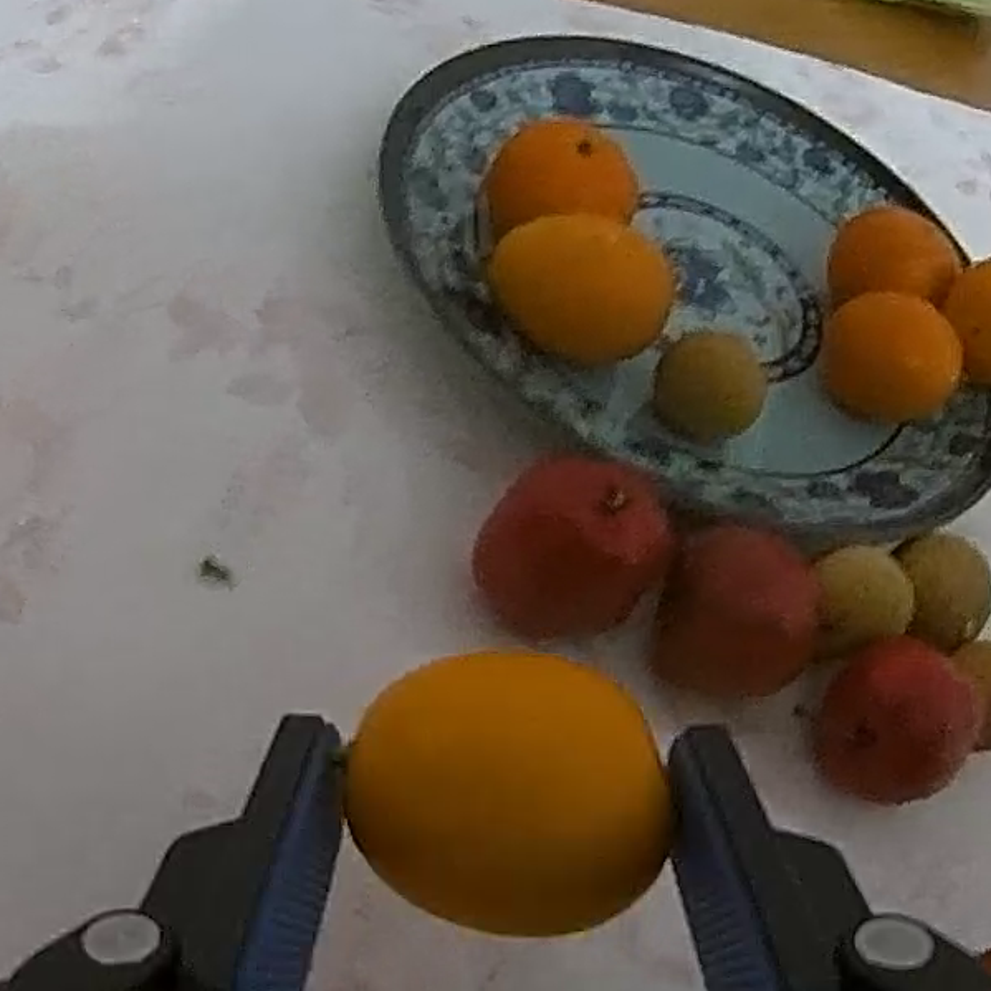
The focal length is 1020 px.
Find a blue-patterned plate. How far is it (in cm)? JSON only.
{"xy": [745, 181], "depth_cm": 29.0}
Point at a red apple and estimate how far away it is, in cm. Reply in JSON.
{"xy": [900, 718], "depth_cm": 17.0}
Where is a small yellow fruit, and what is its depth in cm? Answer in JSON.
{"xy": [505, 786], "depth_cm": 10.4}
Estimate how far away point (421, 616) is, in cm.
18.4
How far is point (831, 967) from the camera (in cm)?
7.7
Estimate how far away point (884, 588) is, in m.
0.189
